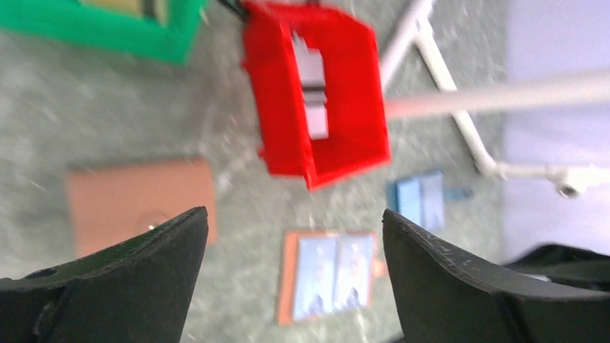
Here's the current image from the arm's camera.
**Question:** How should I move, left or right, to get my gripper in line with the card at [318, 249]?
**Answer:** right

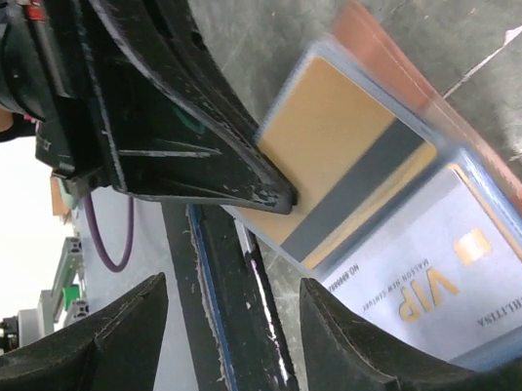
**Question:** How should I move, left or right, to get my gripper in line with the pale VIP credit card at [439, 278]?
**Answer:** right

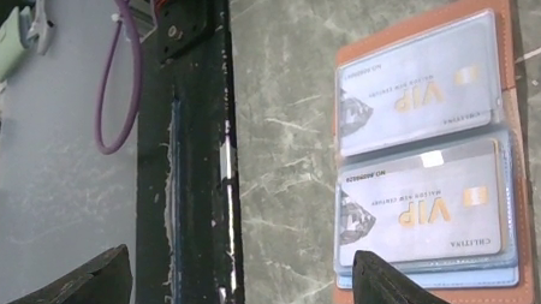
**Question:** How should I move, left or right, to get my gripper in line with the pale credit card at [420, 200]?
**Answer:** right

